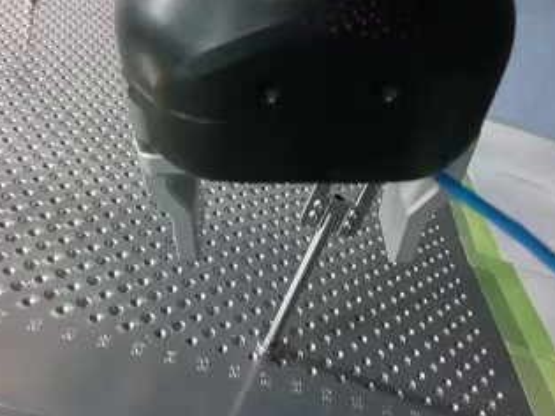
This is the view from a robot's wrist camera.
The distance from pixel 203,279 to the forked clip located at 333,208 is 14.1 centimetres.
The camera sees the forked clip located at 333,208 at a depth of 27.9 centimetres.
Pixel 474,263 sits 51.4 centimetres from the camera.
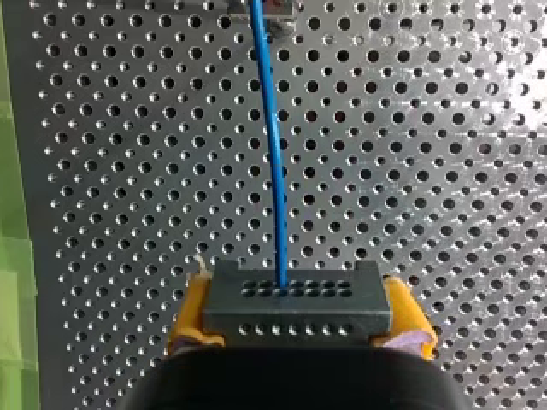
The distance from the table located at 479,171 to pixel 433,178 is 3.2 centimetres.
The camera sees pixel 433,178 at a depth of 36.2 centimetres.
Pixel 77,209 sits 39.3 centimetres from the camera.
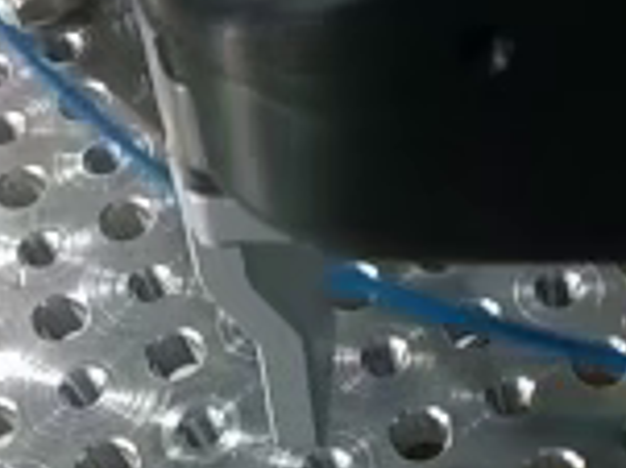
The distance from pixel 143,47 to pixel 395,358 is 8.1 centimetres.
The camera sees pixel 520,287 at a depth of 18.8 centimetres.
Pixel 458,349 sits 18.3 centimetres from the camera.
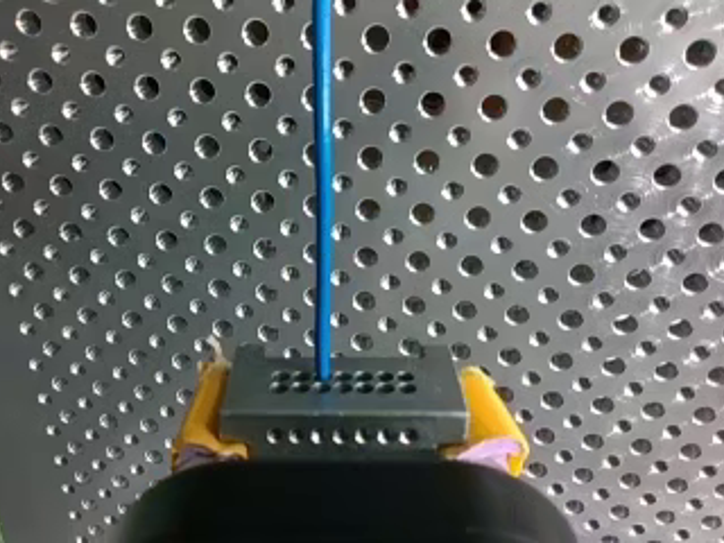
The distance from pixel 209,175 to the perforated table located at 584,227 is 14.0 centimetres.
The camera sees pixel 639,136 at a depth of 23.2 centimetres.
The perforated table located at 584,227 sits 25.2 centimetres from the camera.
